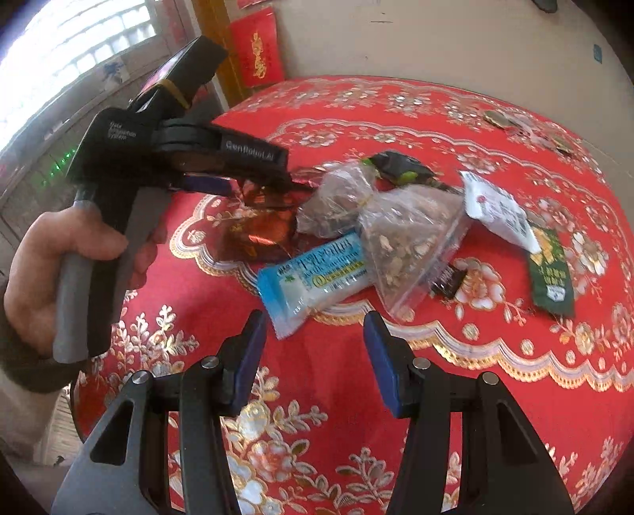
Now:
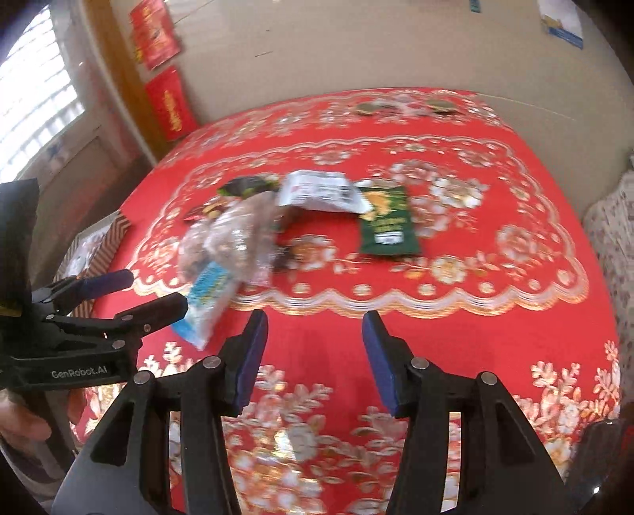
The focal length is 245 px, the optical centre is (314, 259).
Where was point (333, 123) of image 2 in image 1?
[464, 122]
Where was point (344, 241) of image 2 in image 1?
[510, 280]
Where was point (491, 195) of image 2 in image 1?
[610, 266]
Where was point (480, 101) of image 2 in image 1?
[586, 149]
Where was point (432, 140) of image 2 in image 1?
[563, 182]
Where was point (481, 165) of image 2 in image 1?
[601, 228]
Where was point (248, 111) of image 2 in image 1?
[346, 76]
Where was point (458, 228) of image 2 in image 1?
[591, 295]
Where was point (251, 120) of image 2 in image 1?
[357, 86]
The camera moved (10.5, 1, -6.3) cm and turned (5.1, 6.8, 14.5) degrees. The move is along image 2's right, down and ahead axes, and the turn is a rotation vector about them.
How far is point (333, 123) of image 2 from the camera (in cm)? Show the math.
Match in image 1: (464, 122)
Lens distortion: too large to triangulate
Depth by eye ≈ 38.9 cm
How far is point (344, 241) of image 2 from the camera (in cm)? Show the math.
Match in image 1: (510, 280)
Lens distortion: too large to triangulate
Depth by eye ≈ 21.9 cm
